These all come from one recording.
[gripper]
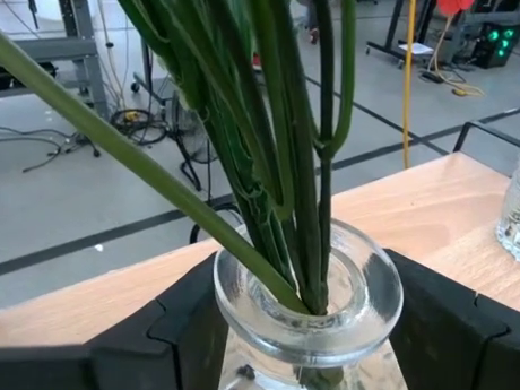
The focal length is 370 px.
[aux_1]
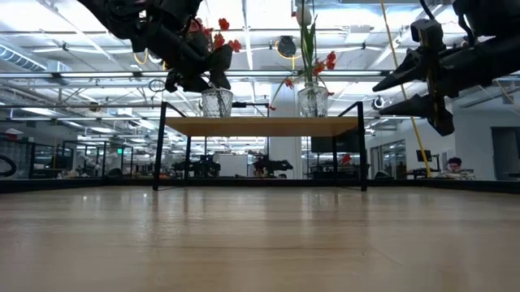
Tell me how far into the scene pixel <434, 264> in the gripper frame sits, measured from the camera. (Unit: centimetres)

32.5 cm

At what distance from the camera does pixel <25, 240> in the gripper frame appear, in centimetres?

125.7 cm

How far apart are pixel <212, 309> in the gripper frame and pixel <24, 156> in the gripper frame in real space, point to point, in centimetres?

181.3 cm

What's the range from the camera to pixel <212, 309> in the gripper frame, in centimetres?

8.0 cm

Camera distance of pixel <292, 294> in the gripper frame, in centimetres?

8.5 cm

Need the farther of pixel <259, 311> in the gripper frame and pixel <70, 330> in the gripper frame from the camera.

pixel <70, 330> in the gripper frame

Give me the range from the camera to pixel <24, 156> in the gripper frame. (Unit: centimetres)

157.8 cm

